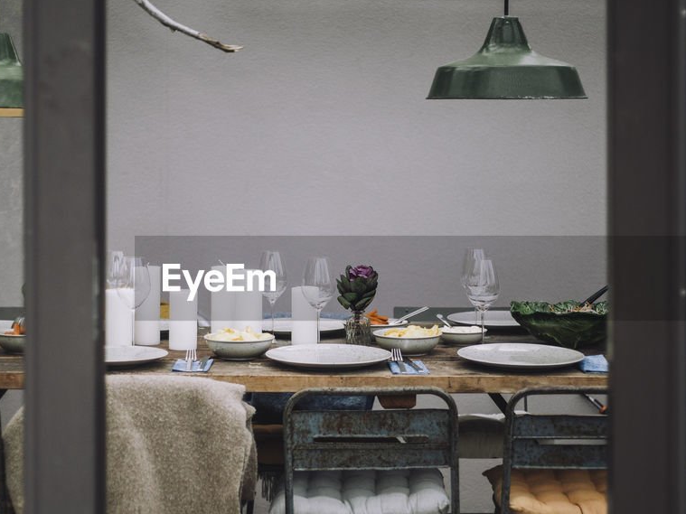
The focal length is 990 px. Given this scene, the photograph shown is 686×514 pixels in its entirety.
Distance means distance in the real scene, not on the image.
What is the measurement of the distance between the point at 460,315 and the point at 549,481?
904 millimetres

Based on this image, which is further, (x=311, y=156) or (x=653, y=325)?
(x=311, y=156)

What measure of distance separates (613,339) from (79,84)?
74cm

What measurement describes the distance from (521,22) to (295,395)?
2.93 meters

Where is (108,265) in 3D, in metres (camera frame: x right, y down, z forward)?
(-0.67, 0.02, 2.84)

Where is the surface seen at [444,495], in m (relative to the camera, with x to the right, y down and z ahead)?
(0.26, 0.61, 2.53)

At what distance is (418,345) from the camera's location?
9.42 ft

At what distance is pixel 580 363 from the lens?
2.69m

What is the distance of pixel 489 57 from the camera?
9.46 feet

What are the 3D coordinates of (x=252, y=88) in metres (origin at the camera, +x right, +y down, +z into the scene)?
(-0.43, -0.80, 4.70)

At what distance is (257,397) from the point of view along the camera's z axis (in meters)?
3.28

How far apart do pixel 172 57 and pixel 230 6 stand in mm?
359

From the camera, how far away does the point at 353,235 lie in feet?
15.7

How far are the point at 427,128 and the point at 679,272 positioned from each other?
11.8 ft

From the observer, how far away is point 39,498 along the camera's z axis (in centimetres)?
122

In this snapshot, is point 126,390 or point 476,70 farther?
point 476,70

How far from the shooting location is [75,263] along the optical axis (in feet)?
4.01

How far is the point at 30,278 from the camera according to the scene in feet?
4.02

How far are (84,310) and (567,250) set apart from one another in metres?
3.78

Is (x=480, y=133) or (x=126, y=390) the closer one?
(x=126, y=390)

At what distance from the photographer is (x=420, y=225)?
15.7ft

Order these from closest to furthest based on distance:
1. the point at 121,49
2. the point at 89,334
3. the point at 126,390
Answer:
the point at 89,334
the point at 126,390
the point at 121,49

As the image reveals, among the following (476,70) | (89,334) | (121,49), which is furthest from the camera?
(121,49)
